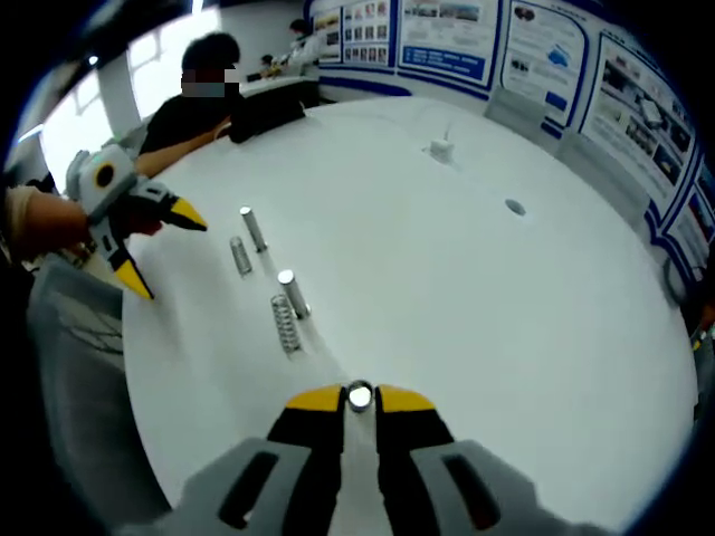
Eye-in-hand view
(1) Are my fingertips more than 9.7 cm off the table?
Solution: no
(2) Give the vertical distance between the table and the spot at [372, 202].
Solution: Its height is 0.0 cm.
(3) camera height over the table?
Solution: The camera is at 19.0 cm.
